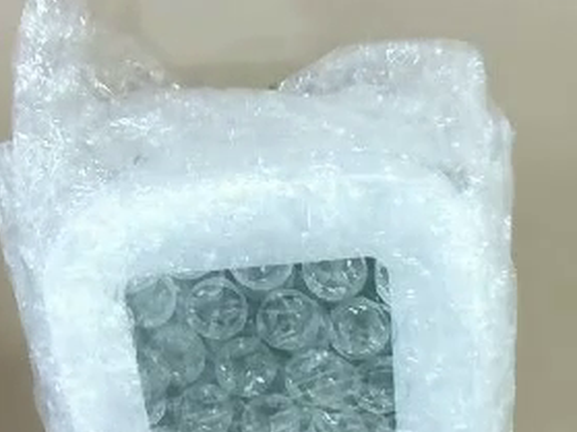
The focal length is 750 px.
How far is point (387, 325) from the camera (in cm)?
11.0
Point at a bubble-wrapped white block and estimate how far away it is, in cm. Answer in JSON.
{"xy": [232, 259], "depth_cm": 10.8}
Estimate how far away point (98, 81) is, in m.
0.115
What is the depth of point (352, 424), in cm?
11.7
